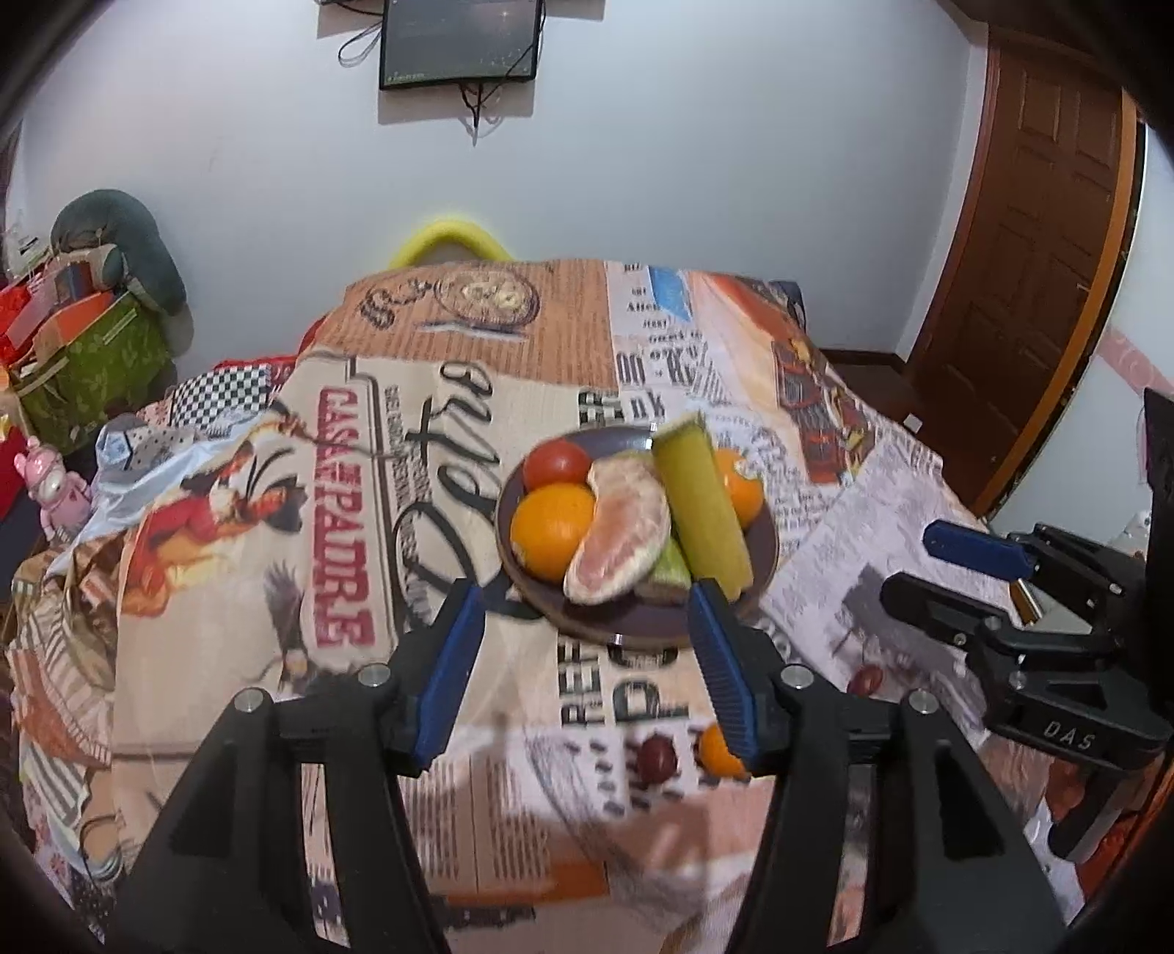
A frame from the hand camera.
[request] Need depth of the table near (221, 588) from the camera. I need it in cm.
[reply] Approx. 20.6 centimeters
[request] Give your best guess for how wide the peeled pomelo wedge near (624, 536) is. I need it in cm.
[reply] Approx. 4.4 centimeters
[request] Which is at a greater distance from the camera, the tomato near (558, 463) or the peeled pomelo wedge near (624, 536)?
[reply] The tomato
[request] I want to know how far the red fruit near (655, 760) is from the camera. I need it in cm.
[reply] Approx. 18.9 centimeters
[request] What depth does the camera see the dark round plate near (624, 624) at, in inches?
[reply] Approx. 9.7 inches
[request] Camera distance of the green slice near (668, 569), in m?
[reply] Approx. 0.250 meters
